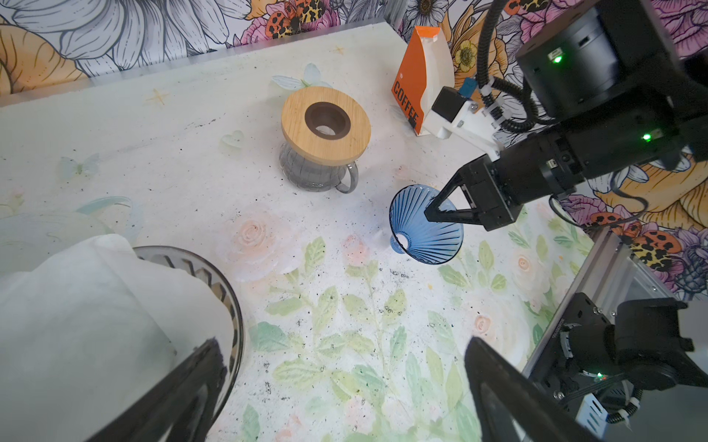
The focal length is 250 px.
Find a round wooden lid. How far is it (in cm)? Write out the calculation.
Pixel: (318, 106)
Edge pixels: (283, 109), (368, 143)
Span in pixels = √((368 - 283)² + (143 - 109)²) = 92 px
True span ≈ 11.6 cm
Depth = focal length · true span / span in pixels = 250 · 11.6 / 92 = 31.5 cm
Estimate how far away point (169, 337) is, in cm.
18.5
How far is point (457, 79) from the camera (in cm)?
67.1
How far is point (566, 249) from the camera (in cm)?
49.5
